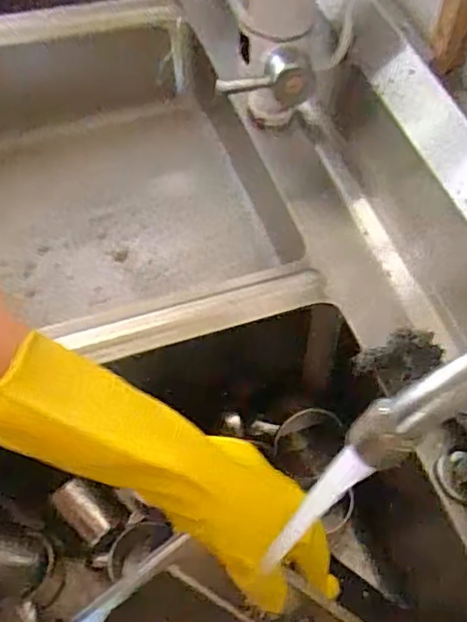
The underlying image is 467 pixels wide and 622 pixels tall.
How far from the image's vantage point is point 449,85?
19.56 inches

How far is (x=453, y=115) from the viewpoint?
492mm

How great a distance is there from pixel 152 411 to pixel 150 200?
1.578ft

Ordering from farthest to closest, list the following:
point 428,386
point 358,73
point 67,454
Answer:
1. point 358,73
2. point 67,454
3. point 428,386

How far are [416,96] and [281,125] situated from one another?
19.6 centimetres

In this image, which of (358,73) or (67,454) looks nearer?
(67,454)

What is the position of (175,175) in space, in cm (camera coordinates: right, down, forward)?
(-6.9, -16.7, 82.8)

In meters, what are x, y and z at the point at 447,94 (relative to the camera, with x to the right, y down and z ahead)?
(0.173, -0.169, 0.497)

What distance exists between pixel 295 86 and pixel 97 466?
1.409 feet

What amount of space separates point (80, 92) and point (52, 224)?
0.204 m

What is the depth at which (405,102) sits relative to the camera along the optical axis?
53.4cm

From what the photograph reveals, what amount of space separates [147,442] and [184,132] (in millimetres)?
607

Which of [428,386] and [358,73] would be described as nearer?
[428,386]

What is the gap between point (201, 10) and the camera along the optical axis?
88.6 centimetres

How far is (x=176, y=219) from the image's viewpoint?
0.782m

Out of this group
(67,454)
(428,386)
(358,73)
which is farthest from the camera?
(358,73)

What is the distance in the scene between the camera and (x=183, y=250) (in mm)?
754

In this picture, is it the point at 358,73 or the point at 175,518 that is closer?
the point at 175,518

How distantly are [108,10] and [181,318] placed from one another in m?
0.466

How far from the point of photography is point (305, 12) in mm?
603

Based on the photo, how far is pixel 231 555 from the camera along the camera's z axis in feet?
1.168

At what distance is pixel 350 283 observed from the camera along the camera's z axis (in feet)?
2.105

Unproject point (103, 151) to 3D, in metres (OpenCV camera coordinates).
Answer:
(-0.168, -0.206, 0.884)
